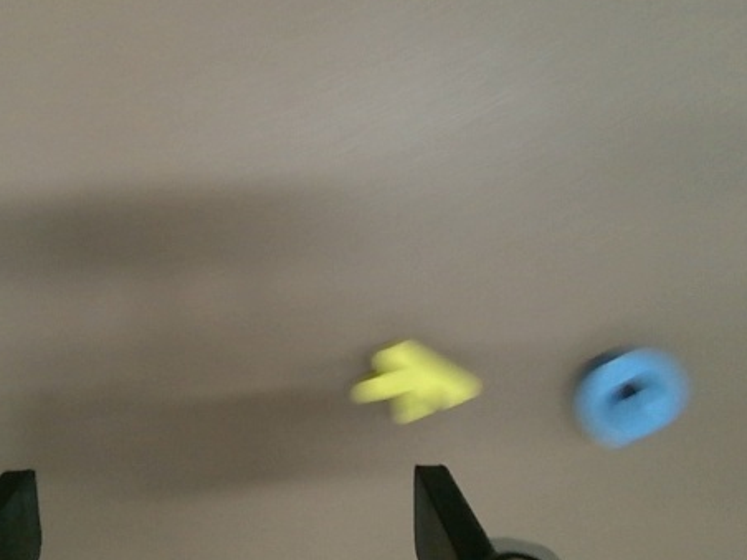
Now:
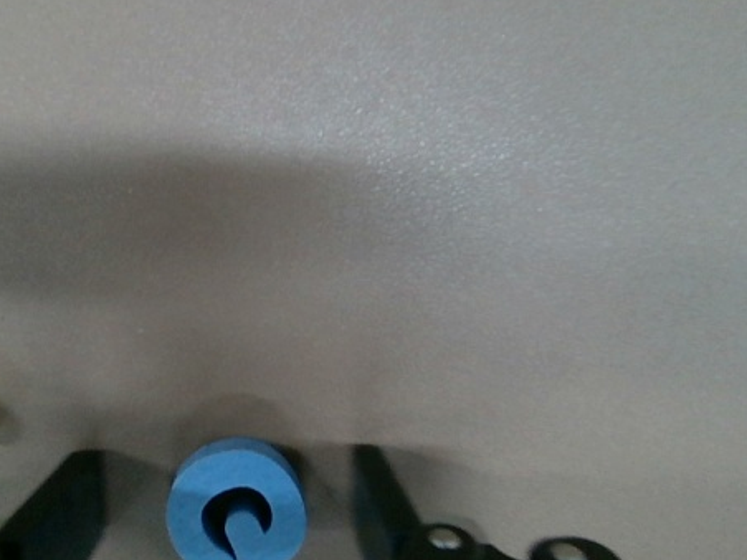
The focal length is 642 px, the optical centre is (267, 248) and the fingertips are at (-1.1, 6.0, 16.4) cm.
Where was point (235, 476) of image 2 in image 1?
[630, 372]
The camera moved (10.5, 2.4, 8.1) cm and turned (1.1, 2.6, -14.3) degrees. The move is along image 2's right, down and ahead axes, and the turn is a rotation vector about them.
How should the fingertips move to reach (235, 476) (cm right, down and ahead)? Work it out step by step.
In image 1: (630, 372)
Lens distortion: small
Without the rotation = (630, 372) rotated by (-1.1, -2.6, 14.3) degrees = (552, 463)
Parallax in x = 552 − 235 = 317 px
Pixels from centre = 552 − 267 = 285 px
Depth = (focal length × move right − pixels from centre × move ahead) / parallax = (642 × 10.5 − 285 × 8.1) / 317 = (6741 − 2308.5) / 317 = 4432.5 / 317 = 14.0 cm
Right of the camera = (x − centre x) × depth / focal length = (235 − 267) × 14.0 / 642 = -0.7 cm
Down from the camera = (y − centre y) × depth / focal length = (476 − 248) × 14.0 / 642 = 5.0 cm
Offset = (right, down, depth) − fingertips = (-0.7, 5.0, 14.0) − (-1.1, 6.0, 16.4) = (0.4, -1.0, -2.4) cm
Between the fingers? maybe
